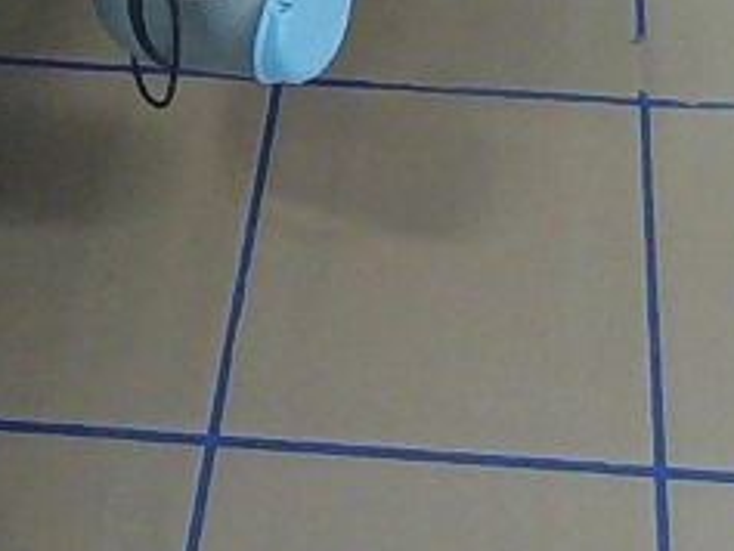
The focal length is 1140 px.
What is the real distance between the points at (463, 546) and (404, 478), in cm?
7.7
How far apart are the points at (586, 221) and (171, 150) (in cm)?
43.6
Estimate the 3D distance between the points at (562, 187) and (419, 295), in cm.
19.0
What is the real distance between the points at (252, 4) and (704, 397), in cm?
55.1
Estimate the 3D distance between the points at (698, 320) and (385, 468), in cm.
32.8
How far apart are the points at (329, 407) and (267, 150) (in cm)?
29.1
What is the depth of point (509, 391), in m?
1.049
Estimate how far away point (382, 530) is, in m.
0.976
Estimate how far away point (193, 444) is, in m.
1.020
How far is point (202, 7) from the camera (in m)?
0.842
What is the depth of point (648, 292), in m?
1.109
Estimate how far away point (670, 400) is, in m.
1.044
